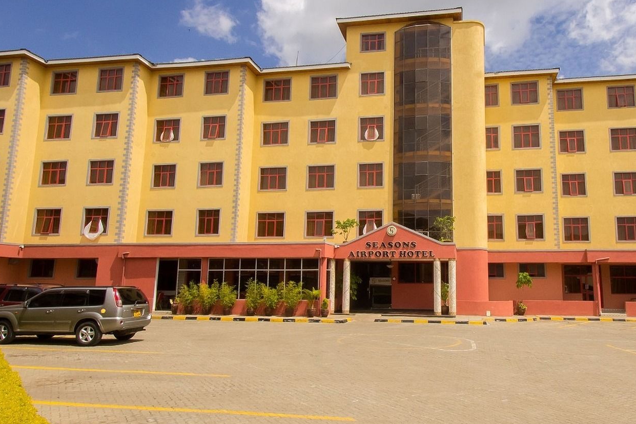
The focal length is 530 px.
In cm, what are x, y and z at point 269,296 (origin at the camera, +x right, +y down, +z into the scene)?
(-256, 460, 3010)

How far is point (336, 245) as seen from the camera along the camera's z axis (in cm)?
3215

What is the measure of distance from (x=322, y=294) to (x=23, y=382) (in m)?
18.7

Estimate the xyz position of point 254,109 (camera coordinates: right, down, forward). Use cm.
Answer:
(-428, -719, 3813)

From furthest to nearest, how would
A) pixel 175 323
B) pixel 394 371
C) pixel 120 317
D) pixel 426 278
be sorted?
pixel 426 278 > pixel 175 323 > pixel 120 317 > pixel 394 371

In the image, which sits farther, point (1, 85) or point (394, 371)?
point (1, 85)

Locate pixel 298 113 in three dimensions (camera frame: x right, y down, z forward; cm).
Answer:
(-122, -683, 3736)

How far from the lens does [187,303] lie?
3195 cm

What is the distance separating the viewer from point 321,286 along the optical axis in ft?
99.1

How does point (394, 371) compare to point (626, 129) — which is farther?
point (626, 129)

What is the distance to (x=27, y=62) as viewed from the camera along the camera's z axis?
38249mm

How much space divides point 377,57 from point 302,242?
47.2 feet

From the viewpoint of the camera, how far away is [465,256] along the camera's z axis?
32625mm

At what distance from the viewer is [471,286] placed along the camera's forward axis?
3217 centimetres

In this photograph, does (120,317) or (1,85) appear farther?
(1,85)

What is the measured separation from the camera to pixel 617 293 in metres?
33.8

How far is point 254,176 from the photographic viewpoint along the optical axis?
1475 inches

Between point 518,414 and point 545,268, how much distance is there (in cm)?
2848

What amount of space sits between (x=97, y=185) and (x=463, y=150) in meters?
24.2

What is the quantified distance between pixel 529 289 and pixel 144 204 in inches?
1045

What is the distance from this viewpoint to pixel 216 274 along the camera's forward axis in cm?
3445

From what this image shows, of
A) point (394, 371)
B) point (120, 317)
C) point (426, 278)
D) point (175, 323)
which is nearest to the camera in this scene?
point (394, 371)

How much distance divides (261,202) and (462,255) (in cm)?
1393
